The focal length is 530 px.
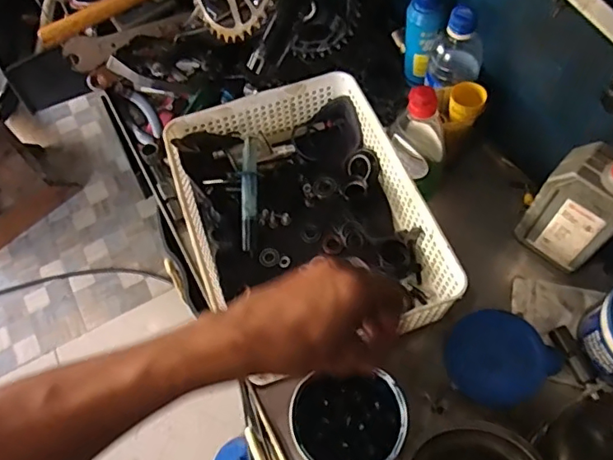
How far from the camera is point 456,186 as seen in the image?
0.660 meters

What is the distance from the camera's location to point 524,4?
0.543 m

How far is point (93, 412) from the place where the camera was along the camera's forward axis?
34.0cm

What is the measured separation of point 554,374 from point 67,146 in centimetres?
171.0

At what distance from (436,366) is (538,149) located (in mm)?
279

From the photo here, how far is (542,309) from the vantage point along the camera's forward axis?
591 mm

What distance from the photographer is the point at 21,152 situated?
57.70 inches

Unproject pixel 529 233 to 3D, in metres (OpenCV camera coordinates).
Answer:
(0.253, 0.004, 0.605)

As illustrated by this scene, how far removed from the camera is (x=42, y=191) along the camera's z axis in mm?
1667

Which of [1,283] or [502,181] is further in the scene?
[1,283]

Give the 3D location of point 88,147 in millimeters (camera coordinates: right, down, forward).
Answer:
(-739, -281, 1817)

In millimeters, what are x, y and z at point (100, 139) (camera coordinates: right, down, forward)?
(-699, -306, 1815)

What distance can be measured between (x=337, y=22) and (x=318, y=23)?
25 millimetres

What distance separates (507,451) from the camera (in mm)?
508

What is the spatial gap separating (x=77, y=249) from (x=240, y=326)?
4.686ft

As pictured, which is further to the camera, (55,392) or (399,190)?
(399,190)

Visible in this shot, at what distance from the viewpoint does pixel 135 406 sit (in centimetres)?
35.0

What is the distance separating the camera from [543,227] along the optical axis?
581mm

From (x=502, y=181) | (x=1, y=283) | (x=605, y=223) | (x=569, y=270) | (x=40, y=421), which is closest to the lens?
(x=40, y=421)

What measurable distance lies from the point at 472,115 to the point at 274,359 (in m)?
0.404

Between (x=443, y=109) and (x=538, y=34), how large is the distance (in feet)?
0.433

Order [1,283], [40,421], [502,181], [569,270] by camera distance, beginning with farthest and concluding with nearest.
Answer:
[1,283]
[502,181]
[569,270]
[40,421]

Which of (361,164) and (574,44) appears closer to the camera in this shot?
(574,44)
